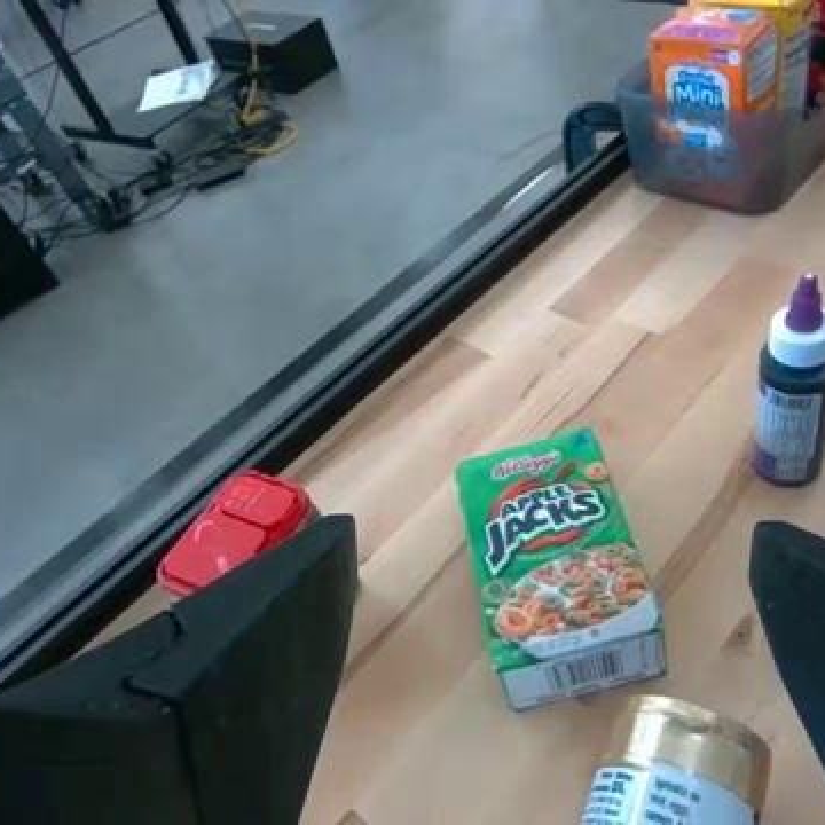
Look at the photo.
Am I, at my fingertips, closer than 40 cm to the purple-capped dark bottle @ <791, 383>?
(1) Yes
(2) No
(1)

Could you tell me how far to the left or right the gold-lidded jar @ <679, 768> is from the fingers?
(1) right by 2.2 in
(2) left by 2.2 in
(1)

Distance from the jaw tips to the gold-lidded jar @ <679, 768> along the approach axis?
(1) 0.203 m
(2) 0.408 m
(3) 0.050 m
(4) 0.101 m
(4)

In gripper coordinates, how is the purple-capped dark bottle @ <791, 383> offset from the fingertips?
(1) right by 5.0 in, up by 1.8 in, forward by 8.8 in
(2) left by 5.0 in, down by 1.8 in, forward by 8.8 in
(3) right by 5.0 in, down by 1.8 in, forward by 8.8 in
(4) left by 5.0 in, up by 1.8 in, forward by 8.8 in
(3)

